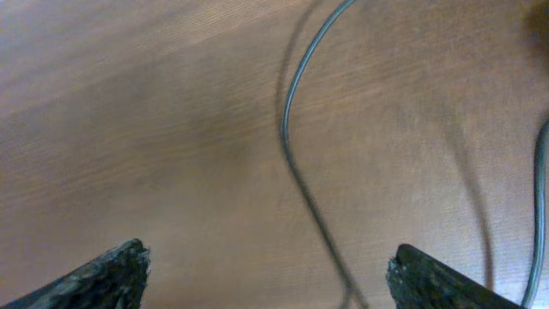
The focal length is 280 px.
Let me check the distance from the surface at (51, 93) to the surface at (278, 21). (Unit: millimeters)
About 253mm.

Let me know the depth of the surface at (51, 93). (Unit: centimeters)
About 29.6cm.

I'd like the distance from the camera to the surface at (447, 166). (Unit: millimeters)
About 202mm.

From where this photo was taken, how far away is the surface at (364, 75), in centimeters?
About 22.2cm.

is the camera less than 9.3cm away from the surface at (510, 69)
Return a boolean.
False

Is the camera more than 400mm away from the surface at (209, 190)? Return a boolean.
False

